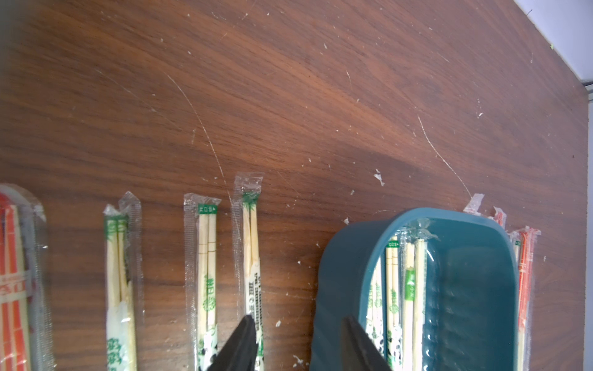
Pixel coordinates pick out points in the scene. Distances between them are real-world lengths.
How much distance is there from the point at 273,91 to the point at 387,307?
7.71 inches

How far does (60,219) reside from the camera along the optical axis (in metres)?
0.106

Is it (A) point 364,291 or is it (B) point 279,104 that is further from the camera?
(B) point 279,104

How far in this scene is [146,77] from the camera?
0.123 m

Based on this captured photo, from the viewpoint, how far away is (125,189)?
117 millimetres

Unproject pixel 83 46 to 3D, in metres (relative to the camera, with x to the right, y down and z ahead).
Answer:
(-0.114, -0.077, 0.112)

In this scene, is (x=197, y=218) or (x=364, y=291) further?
(x=197, y=218)

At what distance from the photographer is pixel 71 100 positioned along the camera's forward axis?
4.29 inches

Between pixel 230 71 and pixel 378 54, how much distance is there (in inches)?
5.85

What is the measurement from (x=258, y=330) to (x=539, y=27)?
0.632m

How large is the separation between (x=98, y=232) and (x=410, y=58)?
0.299 metres

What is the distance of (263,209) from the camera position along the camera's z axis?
0.150m

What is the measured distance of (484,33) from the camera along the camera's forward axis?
29.2 centimetres

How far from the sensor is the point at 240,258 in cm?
14.2

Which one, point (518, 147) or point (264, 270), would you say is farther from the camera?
point (518, 147)

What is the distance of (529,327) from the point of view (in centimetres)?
32.6

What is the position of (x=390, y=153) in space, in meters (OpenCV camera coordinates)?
(0.093, -0.042, 0.207)
